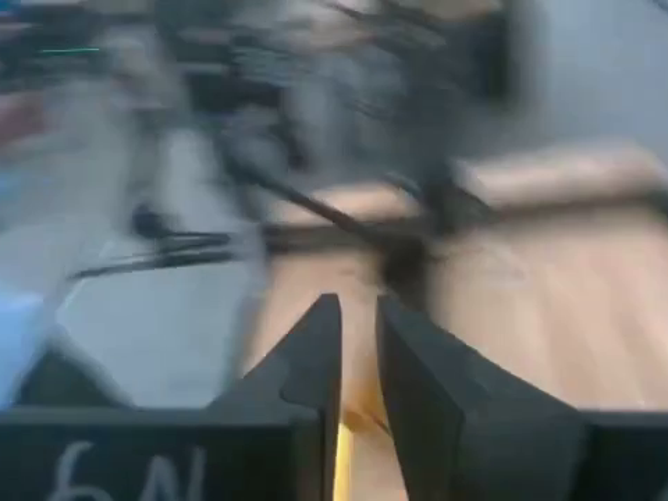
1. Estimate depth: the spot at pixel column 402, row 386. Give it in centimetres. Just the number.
8.4
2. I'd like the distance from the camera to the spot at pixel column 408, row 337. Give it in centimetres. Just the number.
8.4
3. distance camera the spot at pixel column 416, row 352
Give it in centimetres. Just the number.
7.8
